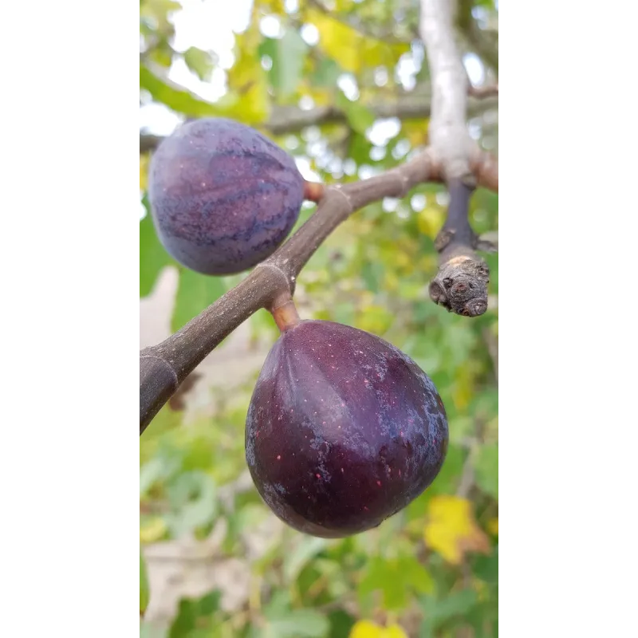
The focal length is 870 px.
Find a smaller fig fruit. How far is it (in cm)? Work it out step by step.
Location: (222, 196)
Edge pixels: (175, 131), (266, 257)
Span in the image = √((266 - 175)² + (257 - 131)²) = 155 px
Physical span ≈ 4.4 cm
Depth = focal length × physical span / span in the image = 870 × 4.4 / 155 = 24.7 cm
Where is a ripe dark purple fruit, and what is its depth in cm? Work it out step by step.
Location: (341, 429)
Edge pixels: (330, 322), (352, 533)
Span in the image = √((352 - 330)² + (533 - 322)²) = 212 px
Physical span ≈ 5.1 cm
Depth = focal length × physical span / span in the image = 870 × 5.1 / 212 = 20.9 cm
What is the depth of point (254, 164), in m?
0.24
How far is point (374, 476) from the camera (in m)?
0.20
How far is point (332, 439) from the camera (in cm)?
20.2
